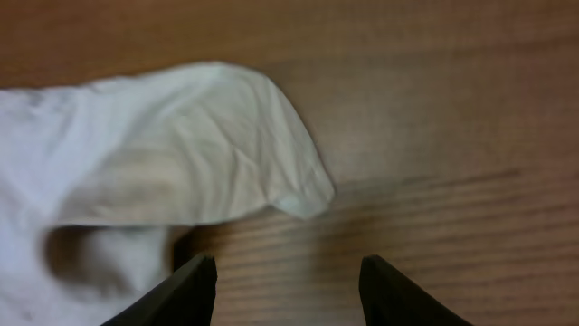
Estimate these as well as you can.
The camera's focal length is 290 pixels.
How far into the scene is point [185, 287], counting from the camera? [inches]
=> 2.8 inches
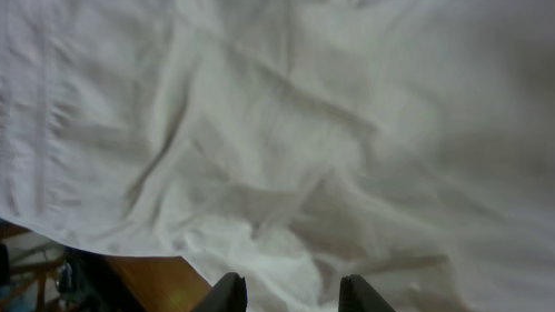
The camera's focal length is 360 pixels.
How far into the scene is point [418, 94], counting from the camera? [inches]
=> 6.7 inches
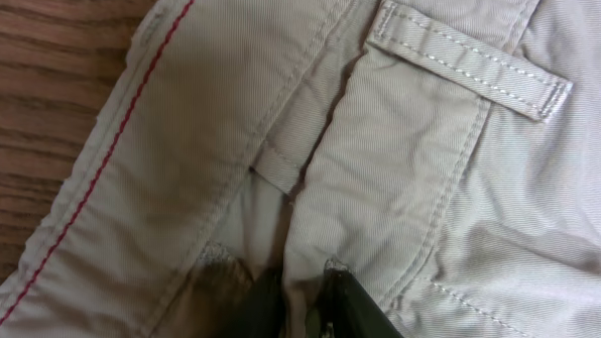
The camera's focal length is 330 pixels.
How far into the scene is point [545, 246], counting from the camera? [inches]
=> 4.0 inches
